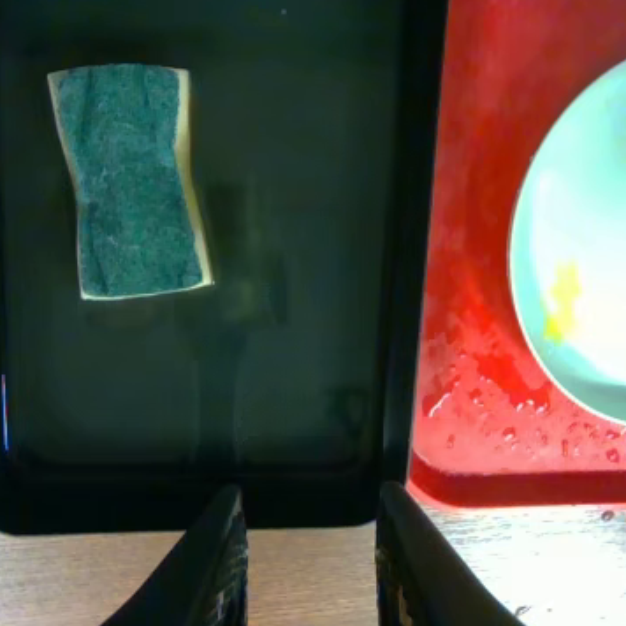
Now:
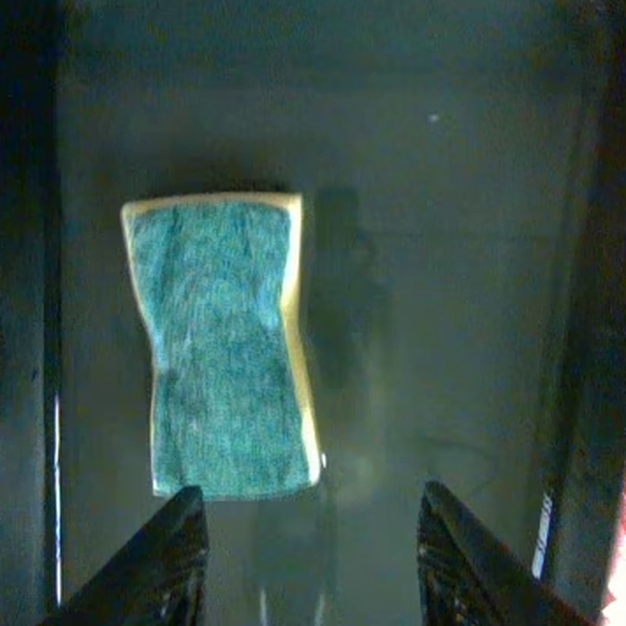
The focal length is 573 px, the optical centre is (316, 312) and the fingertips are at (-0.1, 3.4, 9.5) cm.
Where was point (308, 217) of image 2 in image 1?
[194, 88]
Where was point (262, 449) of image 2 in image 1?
[165, 257]
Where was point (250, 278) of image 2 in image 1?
[150, 125]
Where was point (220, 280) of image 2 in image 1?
[127, 124]
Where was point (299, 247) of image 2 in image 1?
[188, 106]
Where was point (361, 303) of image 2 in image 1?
[240, 178]
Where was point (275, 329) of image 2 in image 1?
[171, 168]
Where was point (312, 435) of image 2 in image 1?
[203, 252]
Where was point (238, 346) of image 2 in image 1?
[143, 178]
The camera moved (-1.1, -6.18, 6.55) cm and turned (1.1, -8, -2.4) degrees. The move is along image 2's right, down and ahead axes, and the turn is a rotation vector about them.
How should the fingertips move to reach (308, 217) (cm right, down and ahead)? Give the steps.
In image 1: (194, 88)
Lens distortion: small
With the camera's turn undone = (194, 88) rotated by (-1.1, 8, 2.4) degrees = (285, 101)
Shift in y = 101 - 217 = -116 px
Pixels from centre = 101 - 312 = -211 px
Depth = (focal length * move down - pixels from centre * move ahead) / shift = (573 * (-6.18) - (-211) * 6.55) / (-116) = (-3541.14 - (-1382.05)) / (-116) = -2159.09 / (-116) = 18.6 cm
Right of the camera = (x - centre x) * depth / focal length = (308 - 316) * 18.6 / 573 = -0.3 cm
Down from the camera = (y - centre y) * depth / focal length = (217 - 312) * 18.6 / 573 = -3.1 cm
Offset = (right, down, depth) - fingertips = (-0.3, -3.1, 18.6) - (-0.1, 3.4, 9.5) = (-0.2, -6.5, 9.1) cm
If I closed now, would that point be between the fingertips? no
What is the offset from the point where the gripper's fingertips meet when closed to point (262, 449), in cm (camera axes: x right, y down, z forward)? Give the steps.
In image 1: (165, 257)
Lens distortion: small
With the camera's turn undone = (165, 257) rotated by (-1.1, 8, 2.4) degrees = (250, 265)
Shift in y = 265 - 449 = -184 px
Pixels from centre = 265 - 312 = -47 px
Depth = (focal length * move down - pixels from centre * move ahead) / shift = (573 * (-6.18) - (-47) * 6.55) / (-184) = (-3541.14 - (-307.85)) / (-184) = -3233.29 / (-184) = 17.6 cm
Right of the camera = (x - centre x) * depth / focal length = (262 - 316) * 17.6 / 573 = -1.7 cm
Down from the camera = (y - centre y) * depth / focal length = (449 - 312) * 17.6 / 573 = 4.2 cm
Offset = (right, down, depth) - fingertips = (-1.7, 4.2, 17.6) - (-0.1, 3.4, 9.5) = (-1.6, 0.8, 8.1) cm
If I closed now, would that point be between the fingertips? no
